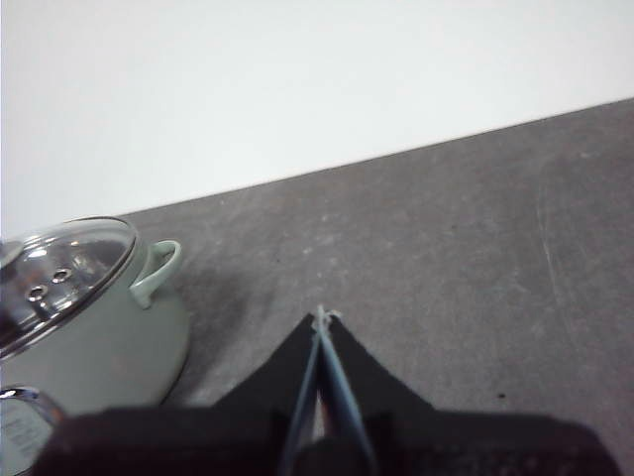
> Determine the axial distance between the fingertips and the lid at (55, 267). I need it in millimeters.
approx. 298 millimeters
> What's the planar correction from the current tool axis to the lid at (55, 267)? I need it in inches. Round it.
left by 11 inches; down by 5 inches
